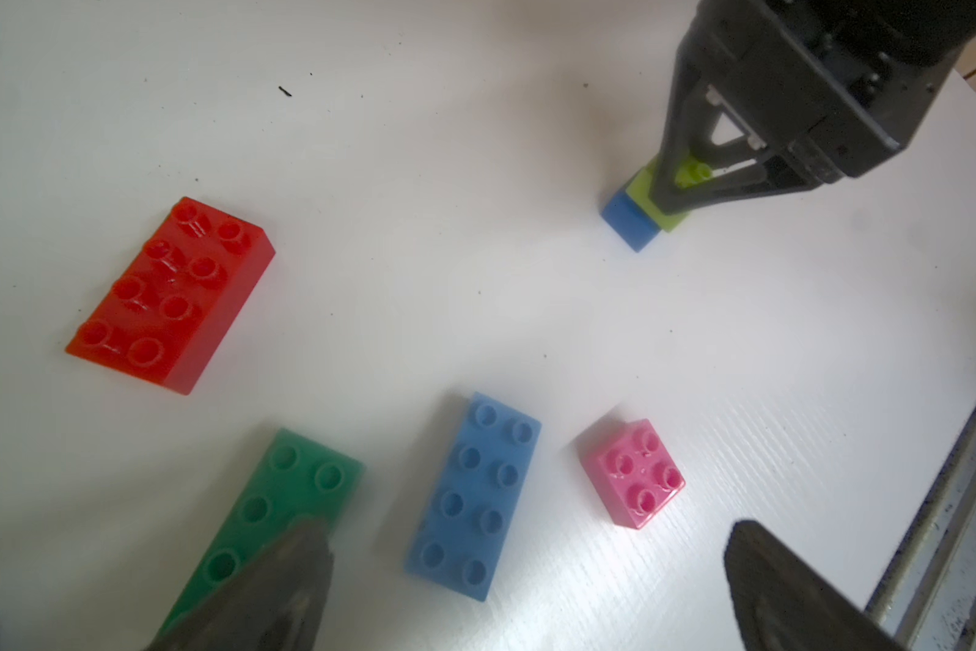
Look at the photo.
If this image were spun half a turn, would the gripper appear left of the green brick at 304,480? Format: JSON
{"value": "yes"}
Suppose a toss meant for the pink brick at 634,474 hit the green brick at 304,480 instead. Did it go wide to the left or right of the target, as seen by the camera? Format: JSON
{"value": "left"}
